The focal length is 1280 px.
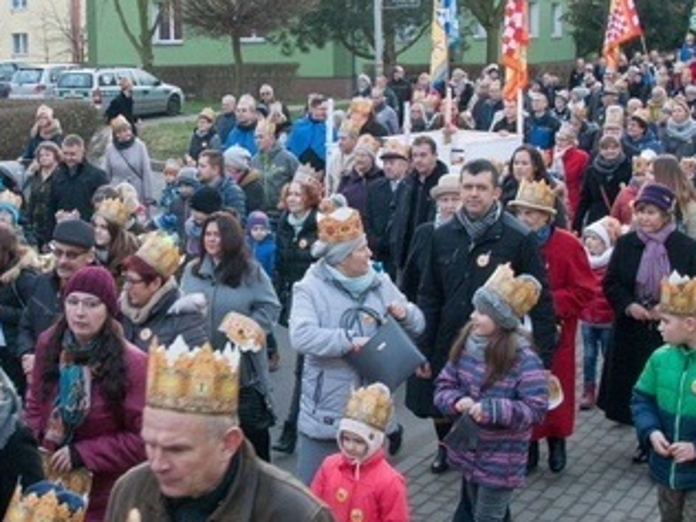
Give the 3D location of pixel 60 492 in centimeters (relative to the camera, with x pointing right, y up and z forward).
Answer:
(-87, -70, 387)

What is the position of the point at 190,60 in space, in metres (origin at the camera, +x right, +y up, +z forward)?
(-6.50, 8.27, 52.34)

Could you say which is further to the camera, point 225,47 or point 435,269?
point 225,47

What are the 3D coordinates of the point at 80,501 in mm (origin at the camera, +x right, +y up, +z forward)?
(-820, -735, 3900)

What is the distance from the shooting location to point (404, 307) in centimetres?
662

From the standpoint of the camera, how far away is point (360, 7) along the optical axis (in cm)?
4382

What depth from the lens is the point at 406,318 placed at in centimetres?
670

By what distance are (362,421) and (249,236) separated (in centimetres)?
503

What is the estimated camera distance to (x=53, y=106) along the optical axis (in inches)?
965

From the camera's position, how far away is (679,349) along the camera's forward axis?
6.15m

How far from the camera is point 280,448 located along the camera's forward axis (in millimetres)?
9030

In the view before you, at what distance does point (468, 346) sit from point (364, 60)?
1614 inches

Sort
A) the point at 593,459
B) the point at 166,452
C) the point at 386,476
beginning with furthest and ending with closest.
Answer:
the point at 593,459 → the point at 386,476 → the point at 166,452

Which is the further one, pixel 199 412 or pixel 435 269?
pixel 435 269

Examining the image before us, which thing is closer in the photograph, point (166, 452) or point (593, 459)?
point (166, 452)

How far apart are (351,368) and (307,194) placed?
170 inches

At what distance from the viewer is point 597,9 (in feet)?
181

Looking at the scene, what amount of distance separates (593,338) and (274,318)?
3.55 metres

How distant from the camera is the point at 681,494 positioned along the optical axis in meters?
6.09

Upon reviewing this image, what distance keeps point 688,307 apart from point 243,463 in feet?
10.8

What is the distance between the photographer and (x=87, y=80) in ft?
127

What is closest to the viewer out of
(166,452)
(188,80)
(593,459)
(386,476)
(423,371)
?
(166,452)

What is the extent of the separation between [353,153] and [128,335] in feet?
20.0
